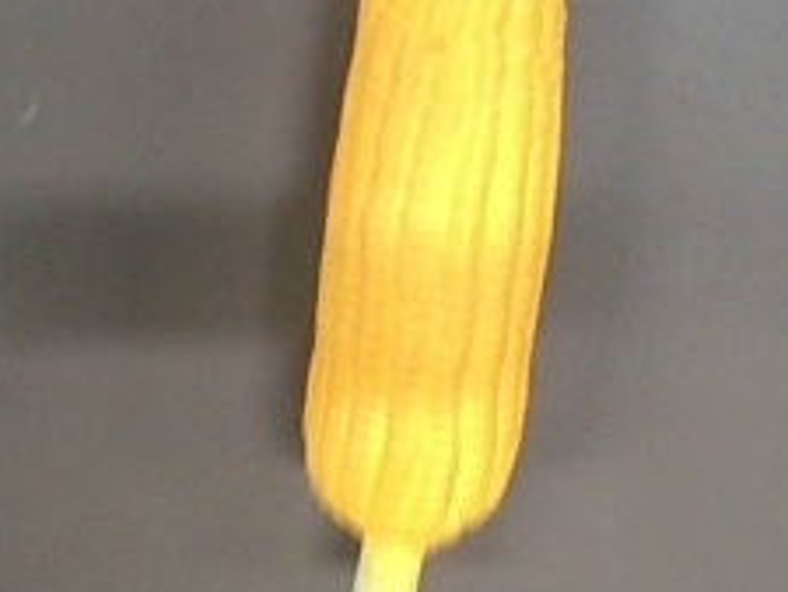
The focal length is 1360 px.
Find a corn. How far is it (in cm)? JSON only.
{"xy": [453, 113], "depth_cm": 27.4}
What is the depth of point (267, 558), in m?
0.35
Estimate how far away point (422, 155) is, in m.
0.28
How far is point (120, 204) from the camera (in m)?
0.32
